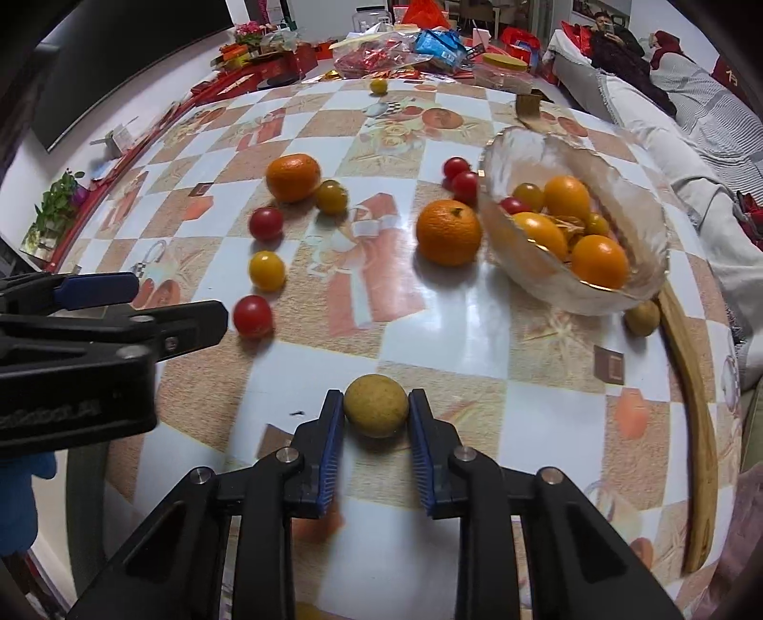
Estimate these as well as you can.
Operator: For the dull yellow round fruit @ column 375, row 399 to end up at the red tomato @ column 252, row 315, does it shift right or left?
Options: right | left
Robot: left
Operator: is the yellow tomato @ column 266, row 267 down or up from the dull yellow round fruit @ column 375, row 399 in the photo? one word answer
Options: up | down
Robot: up
Operator: Is the dull yellow round fruit @ column 375, row 399 narrow enough to fit in a gripper that opens to 4 centimeters?
Options: No | Yes
Robot: Yes
Operator: Keeping the camera still, which direction would the yellow tomato @ column 266, row 267 have to move to be centred left-to-right in the image? Answer left or right.
Options: right | left
Robot: right
